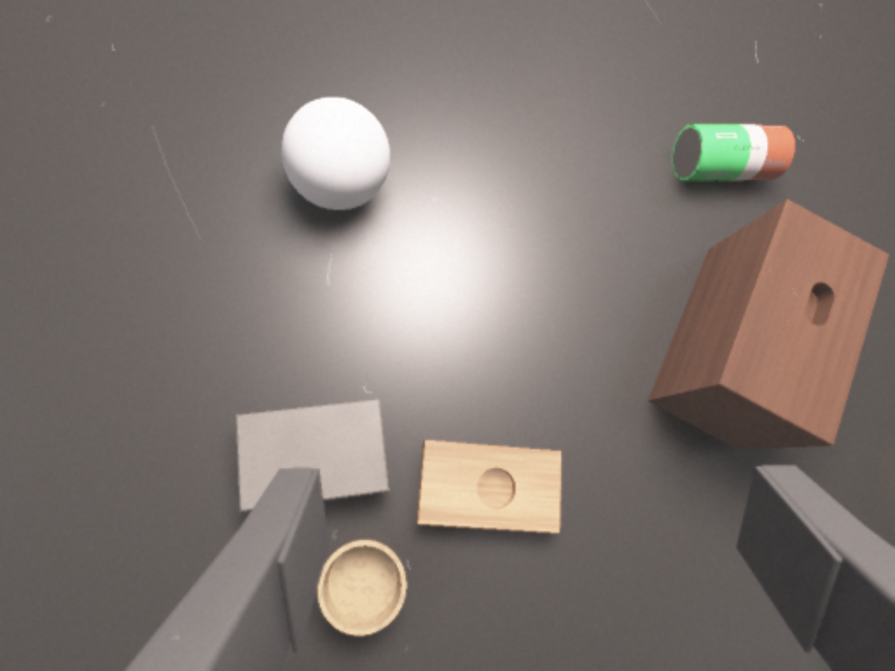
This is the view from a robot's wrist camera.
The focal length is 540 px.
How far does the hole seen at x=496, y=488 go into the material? 0.007 m
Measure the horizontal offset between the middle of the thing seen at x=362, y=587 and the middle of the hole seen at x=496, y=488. 0.079 m
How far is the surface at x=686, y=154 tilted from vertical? 0°
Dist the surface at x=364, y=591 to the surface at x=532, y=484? 0.098 m
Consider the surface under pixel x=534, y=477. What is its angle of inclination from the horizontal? 0°
